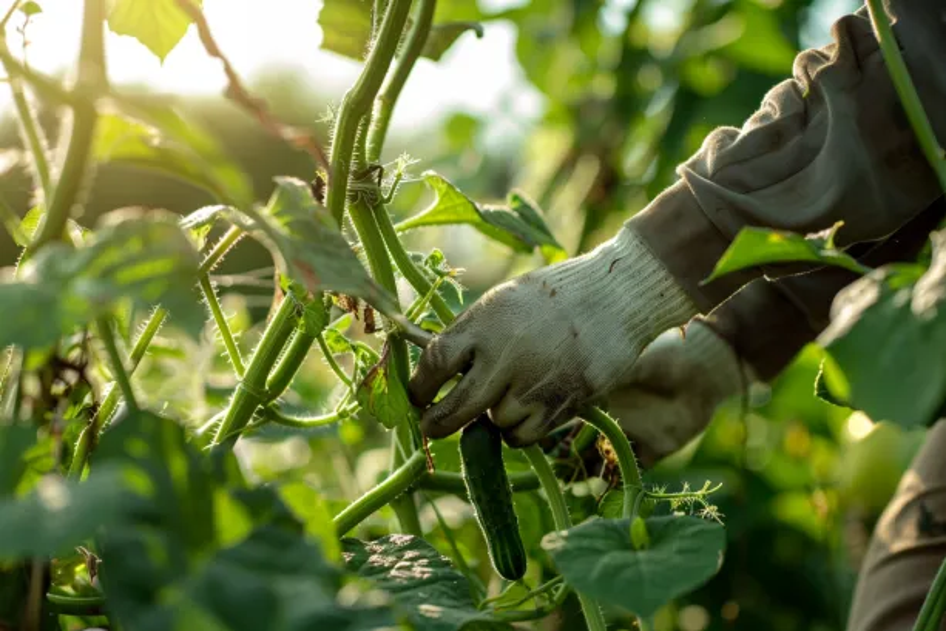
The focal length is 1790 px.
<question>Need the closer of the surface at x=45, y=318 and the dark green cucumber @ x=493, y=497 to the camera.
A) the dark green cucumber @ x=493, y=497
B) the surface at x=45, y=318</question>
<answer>B) the surface at x=45, y=318</answer>
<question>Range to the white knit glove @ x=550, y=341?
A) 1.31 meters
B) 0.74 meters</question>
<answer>A) 1.31 meters</answer>
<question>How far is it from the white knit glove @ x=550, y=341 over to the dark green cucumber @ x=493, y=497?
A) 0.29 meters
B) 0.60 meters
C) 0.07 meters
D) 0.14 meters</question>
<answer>D) 0.14 meters</answer>
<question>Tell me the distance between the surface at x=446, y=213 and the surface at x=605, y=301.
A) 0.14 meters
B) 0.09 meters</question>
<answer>A) 0.14 meters</answer>
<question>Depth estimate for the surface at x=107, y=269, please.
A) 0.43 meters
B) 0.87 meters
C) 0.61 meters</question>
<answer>B) 0.87 meters</answer>
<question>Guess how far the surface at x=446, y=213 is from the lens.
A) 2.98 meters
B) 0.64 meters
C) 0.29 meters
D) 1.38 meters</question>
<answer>D) 1.38 meters</answer>
